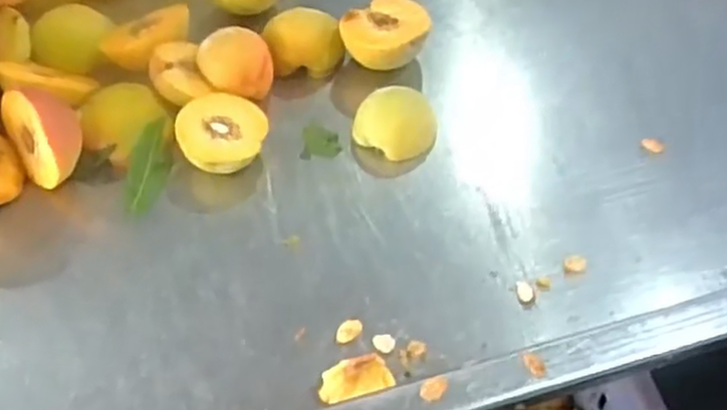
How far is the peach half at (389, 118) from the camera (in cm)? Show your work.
Edge pixels: (351, 128), (437, 127)
True size ~ 5.6 cm
Size in pixels = sqrt((437 - 351)**2 + (128 - 127)**2) = 86 px
Focal length ~ 740 px
Distance from the camera = focal length * true size / size in pixels = 740 * 5.6 / 86 = 48.2 cm
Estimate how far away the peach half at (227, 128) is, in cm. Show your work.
Edge pixels: (174, 129), (268, 129)
True size ~ 6.1 cm
Size in pixels = 268 - 174 = 94 px
Distance from the camera = focal length * true size / size in pixels = 740 * 6.1 / 94 = 48.0 cm
